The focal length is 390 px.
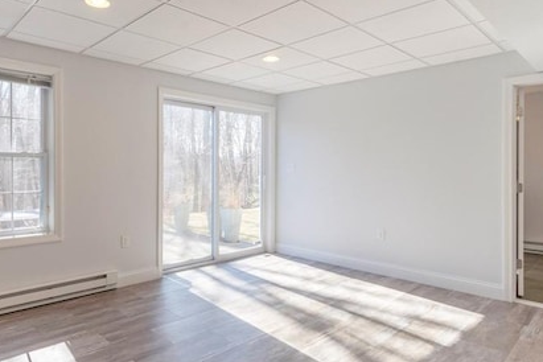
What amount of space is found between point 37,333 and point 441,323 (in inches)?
130

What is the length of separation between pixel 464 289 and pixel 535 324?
0.81 m

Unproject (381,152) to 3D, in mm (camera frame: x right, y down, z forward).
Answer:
(1308, -354, 4917)

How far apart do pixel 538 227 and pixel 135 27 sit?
675 centimetres

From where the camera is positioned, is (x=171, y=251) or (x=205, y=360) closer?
(x=205, y=360)

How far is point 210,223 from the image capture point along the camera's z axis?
17.1 ft

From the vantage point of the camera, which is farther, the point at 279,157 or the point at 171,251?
the point at 279,157

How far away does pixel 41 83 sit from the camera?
344 centimetres

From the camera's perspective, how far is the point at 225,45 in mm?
3511

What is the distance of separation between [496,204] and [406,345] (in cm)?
195

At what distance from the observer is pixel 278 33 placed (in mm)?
3247

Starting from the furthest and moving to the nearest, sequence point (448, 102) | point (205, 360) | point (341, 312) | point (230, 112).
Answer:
point (230, 112) → point (448, 102) → point (341, 312) → point (205, 360)

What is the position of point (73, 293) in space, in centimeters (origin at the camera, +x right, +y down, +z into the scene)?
(-198, 112, 364)

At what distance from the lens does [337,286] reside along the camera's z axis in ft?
14.5

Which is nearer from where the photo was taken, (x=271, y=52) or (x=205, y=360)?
(x=205, y=360)

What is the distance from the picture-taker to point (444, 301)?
4027 millimetres

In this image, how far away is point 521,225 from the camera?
4181mm

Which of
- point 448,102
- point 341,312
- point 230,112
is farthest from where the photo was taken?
point 230,112

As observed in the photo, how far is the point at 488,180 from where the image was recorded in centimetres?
420

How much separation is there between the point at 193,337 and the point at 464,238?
3.03 m

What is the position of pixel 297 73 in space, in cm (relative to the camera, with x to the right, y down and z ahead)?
(29, -129, 465)

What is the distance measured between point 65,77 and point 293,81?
2.77 m

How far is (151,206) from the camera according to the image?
434cm
